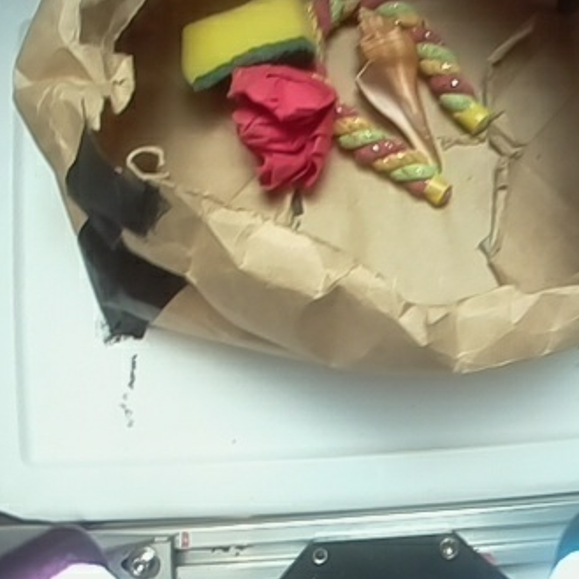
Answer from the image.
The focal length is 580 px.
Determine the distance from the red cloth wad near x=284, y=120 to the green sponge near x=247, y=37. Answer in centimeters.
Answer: approx 4.7 centimeters
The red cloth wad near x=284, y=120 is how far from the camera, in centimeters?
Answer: Somewhere near 25.0 centimeters.
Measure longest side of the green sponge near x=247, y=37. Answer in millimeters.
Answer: around 65 millimeters
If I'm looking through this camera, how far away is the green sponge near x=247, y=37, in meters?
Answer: Roughly 0.260 meters from the viewpoint.
